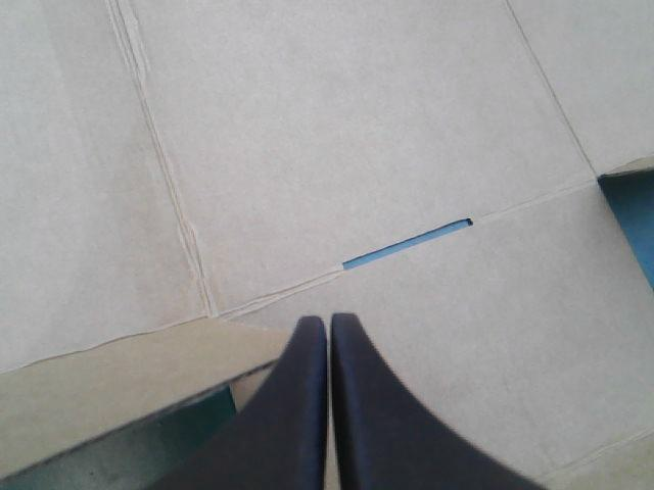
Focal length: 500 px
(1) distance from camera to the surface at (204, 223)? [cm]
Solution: Around 23.4 centimeters.
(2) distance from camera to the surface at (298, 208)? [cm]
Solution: Around 23.7 centimeters.
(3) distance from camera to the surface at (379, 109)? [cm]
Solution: Around 25.1 centimeters.
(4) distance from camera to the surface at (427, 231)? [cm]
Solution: Around 23.7 centimeters.
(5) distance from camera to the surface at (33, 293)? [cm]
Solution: Around 22.4 centimeters.
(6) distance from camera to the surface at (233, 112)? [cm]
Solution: Around 24.7 centimeters.
